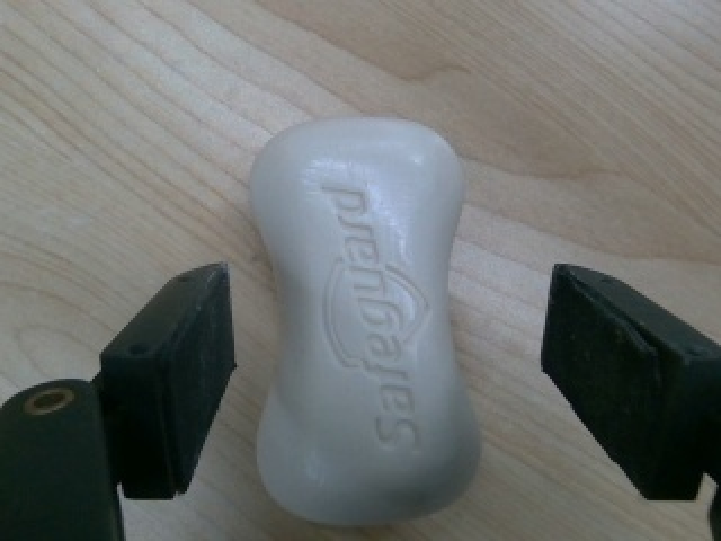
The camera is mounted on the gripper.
1. How far do you reckon the light wooden desk located at (19, 145) is from the white waisted bar located at (366, 327)?
(a) 10.9 centimeters (b) 6.3 centimeters (c) 3.6 centimeters
a
2. What is the Euclidean distance between the point at (120, 271) and the point at (523, 138)?
(a) 11.7 centimeters (b) 16.7 centimeters
a
3. Report the depth difference of the white waisted bar located at (366, 327) with respect to the point at (634, 440).
(a) 5.3 centimeters (b) 2.6 centimeters (c) 10.9 centimeters (d) 22.3 centimeters
b
